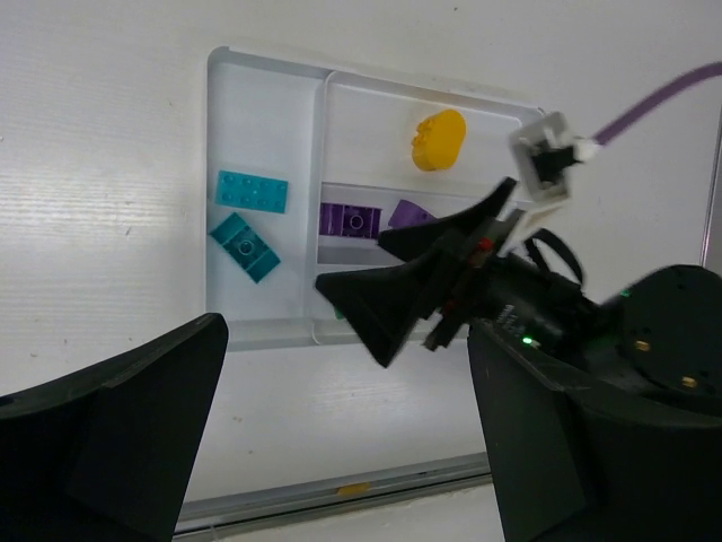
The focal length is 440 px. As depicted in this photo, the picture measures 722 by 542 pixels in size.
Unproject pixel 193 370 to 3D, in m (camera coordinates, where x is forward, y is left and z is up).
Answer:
(0.122, 0.046, -0.026)

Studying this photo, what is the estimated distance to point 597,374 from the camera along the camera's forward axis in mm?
216

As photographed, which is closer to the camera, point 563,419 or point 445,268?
point 563,419

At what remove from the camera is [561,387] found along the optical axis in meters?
0.09

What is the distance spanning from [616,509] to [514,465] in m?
0.04

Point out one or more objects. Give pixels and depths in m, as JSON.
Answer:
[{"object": "white tray", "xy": [265, 113], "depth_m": 0.423}]

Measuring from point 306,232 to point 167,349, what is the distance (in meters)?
0.35

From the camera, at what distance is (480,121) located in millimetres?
510

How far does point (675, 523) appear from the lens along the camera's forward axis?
5.5 cm

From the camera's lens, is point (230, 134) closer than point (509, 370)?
No

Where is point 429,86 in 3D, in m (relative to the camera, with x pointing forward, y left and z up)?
(0.483, -0.075, 0.207)

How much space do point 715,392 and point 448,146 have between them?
34.2 centimetres

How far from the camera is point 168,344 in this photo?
0.11 metres

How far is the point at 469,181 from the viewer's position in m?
0.51

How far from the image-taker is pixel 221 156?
414 mm

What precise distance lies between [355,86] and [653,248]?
50.7 cm

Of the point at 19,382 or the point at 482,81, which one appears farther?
the point at 482,81

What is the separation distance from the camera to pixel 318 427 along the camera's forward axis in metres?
0.49
